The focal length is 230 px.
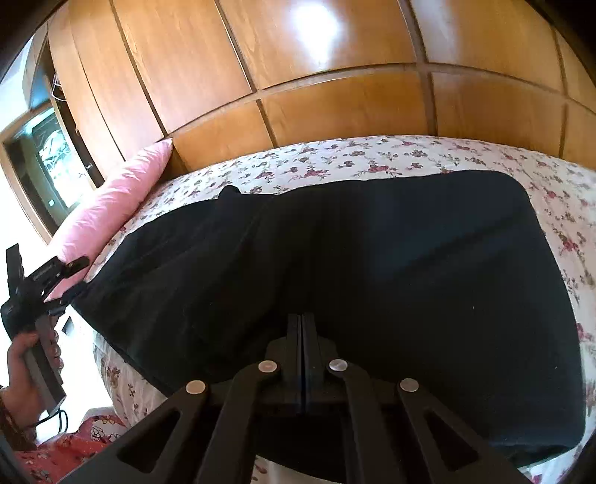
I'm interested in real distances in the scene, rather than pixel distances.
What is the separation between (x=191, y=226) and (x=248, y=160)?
28.9cm

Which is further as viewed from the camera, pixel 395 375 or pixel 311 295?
pixel 311 295

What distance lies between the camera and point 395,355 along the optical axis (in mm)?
105

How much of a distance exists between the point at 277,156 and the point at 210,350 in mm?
412

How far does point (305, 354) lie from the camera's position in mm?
85

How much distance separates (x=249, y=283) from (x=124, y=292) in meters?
0.174

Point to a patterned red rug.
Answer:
[75,446]

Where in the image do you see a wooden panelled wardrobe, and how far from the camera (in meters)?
(298, 74), 0.379 meters

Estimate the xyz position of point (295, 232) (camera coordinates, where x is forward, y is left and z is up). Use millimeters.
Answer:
(172, 0, 20)

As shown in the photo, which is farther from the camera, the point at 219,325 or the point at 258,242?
the point at 258,242

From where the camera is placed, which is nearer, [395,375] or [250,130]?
[395,375]

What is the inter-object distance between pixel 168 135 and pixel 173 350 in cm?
75.7

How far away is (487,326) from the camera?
0.092m

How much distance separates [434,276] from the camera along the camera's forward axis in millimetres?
125

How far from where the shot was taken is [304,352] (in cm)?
8.6

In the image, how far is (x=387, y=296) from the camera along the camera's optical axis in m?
0.128

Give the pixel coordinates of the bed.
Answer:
[373,156]

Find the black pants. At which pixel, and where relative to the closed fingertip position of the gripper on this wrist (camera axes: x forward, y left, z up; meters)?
(373, 260), offset (0.017, -0.050, 0.035)

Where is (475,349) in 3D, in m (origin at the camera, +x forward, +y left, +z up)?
(0.088, -0.097, -0.049)

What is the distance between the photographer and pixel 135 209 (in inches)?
22.06

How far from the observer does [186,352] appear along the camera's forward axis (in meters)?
0.131
